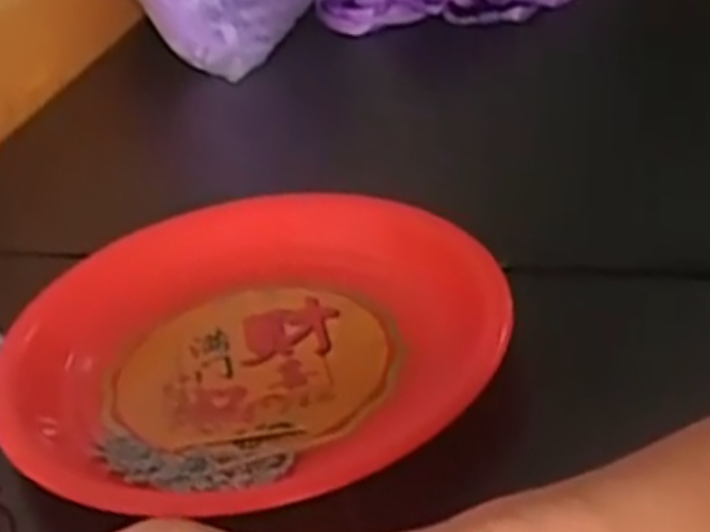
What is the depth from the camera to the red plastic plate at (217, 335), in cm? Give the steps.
Edge pixels: (0, 423), (510, 291)
Physical span across the line of sight: about 24.4 cm
Apparent span = sqrt((510 - 0)^2 + (423 - 291)^2) = 527 px
Focal length: about 1100 px
Depth = focal length * physical span / apparent span = 1100 * 24.4 / 527 = 50.9 cm
